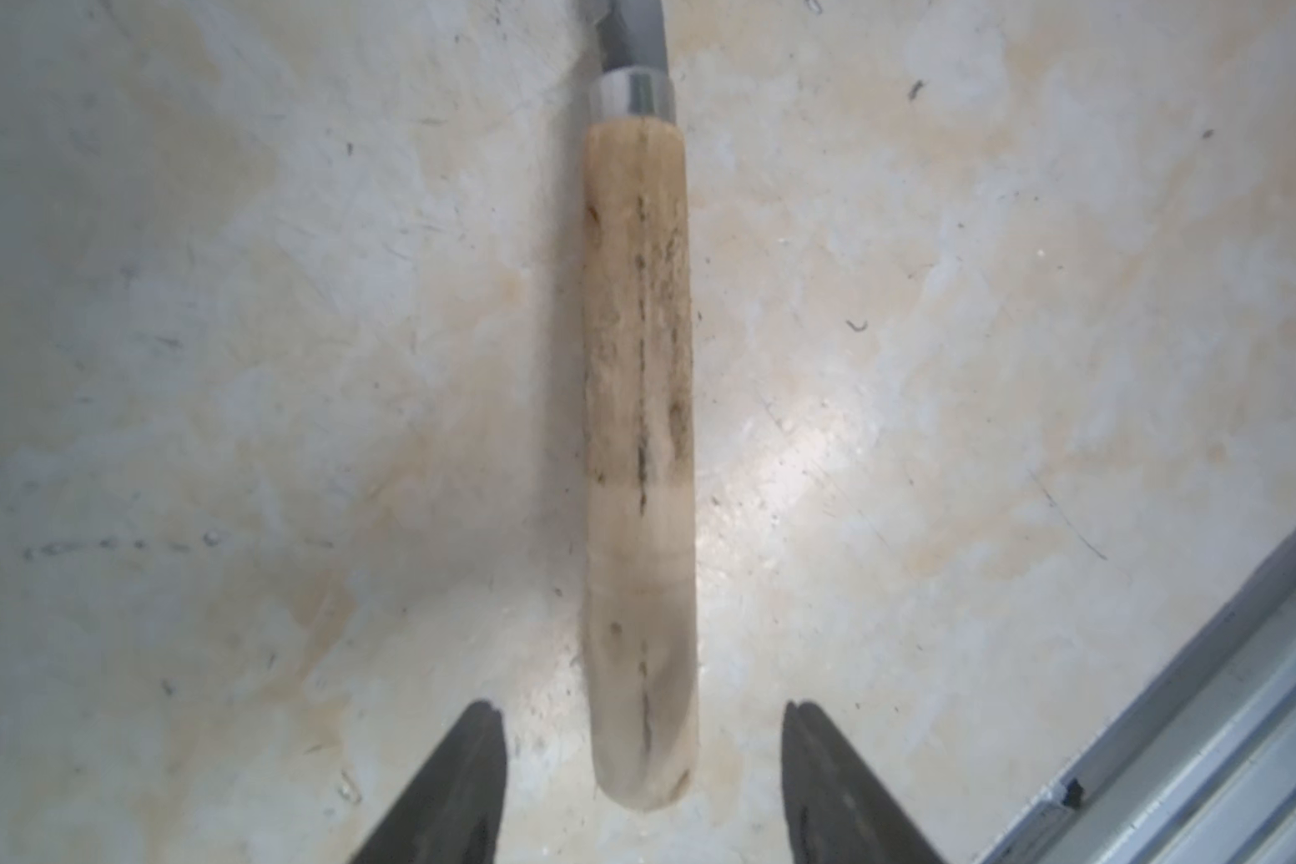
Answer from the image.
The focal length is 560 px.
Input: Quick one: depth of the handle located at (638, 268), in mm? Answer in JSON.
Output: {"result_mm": 102}
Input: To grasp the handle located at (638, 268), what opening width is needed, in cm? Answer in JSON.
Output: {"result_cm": 2.0}
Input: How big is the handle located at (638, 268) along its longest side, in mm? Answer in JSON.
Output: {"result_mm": 128}
